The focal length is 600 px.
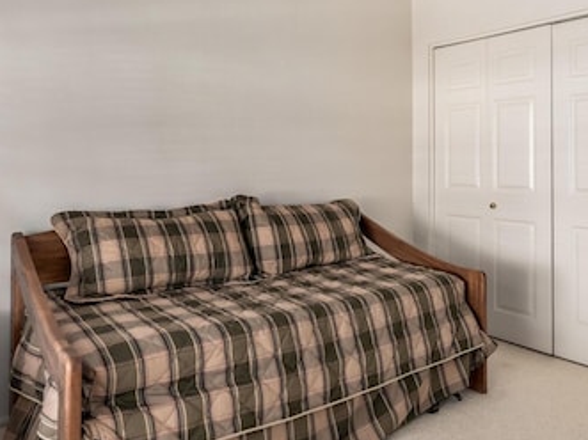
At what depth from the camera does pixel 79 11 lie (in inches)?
105

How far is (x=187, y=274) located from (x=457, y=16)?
2.19 meters

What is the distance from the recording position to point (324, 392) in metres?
2.21

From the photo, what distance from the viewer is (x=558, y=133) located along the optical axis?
3.10 metres

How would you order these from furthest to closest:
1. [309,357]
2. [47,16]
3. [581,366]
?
[581,366], [47,16], [309,357]

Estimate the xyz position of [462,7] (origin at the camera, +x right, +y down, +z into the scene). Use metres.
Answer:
(1.00, -1.26, 3.42)

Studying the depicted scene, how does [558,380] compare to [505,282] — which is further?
[505,282]

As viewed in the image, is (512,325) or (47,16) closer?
(47,16)

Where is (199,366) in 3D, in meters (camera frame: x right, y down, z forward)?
(-0.30, 0.46, 1.95)

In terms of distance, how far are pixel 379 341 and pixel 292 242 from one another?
74 cm

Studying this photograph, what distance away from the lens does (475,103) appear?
11.4 feet

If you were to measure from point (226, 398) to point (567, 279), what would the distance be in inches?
80.9

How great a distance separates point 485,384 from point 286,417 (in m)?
1.16

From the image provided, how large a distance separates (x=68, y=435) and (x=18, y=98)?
61.1 inches

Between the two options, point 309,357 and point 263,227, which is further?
point 263,227

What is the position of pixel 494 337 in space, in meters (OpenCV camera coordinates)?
(1.19, 0.69, 3.59)

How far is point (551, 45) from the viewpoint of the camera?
3.07 metres

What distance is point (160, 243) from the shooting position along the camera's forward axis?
2.61 metres

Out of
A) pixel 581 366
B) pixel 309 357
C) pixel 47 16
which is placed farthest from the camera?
pixel 581 366

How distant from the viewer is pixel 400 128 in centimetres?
374

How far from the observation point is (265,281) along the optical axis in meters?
2.74

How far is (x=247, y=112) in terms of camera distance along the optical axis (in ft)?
10.4

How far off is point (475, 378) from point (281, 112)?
5.48 feet
